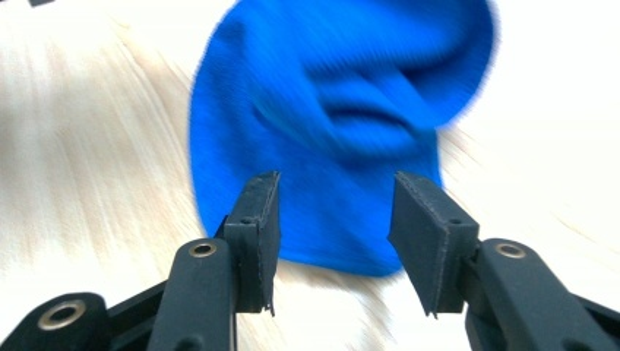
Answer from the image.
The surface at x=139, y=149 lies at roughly 19.1 cm from the camera.
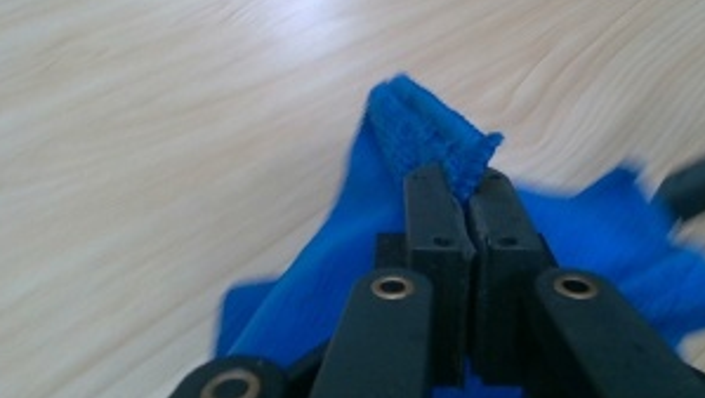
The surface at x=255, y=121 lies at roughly 25.0 cm from the camera.
